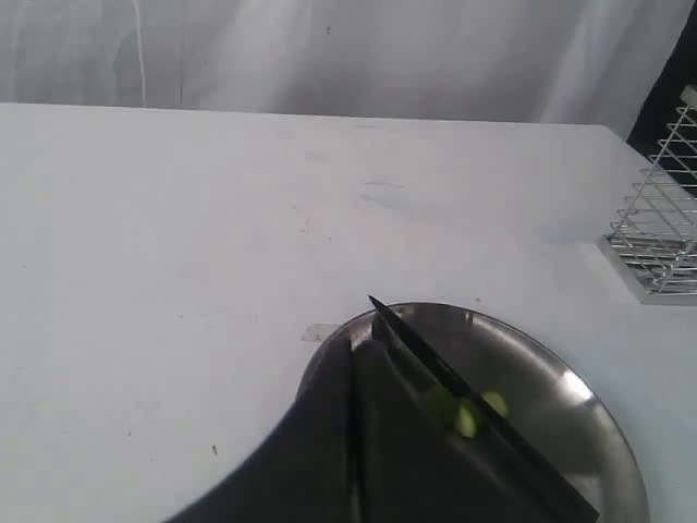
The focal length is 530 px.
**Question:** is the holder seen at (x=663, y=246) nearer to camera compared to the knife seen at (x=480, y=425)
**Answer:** No.

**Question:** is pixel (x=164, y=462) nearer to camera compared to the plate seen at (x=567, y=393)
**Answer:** Yes.

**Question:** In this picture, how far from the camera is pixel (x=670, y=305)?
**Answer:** About 0.583 m.

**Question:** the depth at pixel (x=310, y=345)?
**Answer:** About 0.451 m.

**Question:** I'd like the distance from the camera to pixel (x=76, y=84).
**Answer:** About 0.695 m.

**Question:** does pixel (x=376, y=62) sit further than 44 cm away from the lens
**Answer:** Yes.

